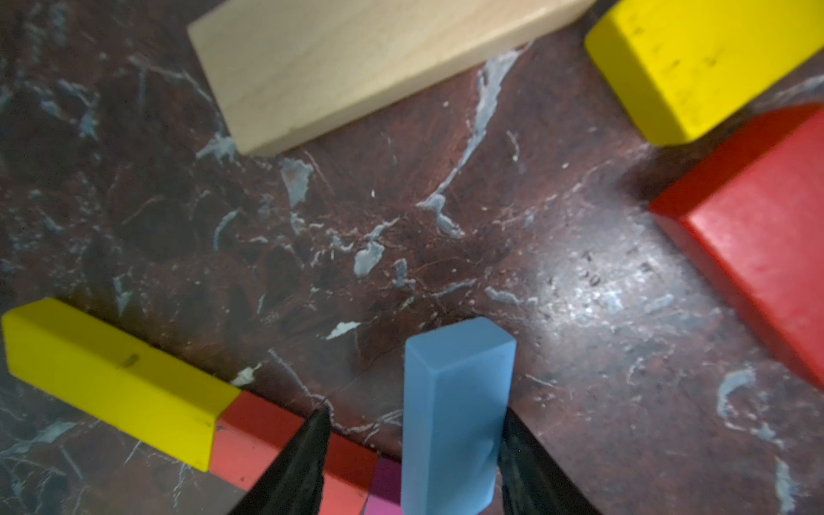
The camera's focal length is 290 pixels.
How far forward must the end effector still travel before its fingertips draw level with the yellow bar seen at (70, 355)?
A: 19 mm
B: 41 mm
A: 19 mm
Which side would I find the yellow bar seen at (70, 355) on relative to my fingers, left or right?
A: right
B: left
B: left
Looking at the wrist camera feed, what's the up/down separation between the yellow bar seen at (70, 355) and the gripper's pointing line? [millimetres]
Up by 9 mm.
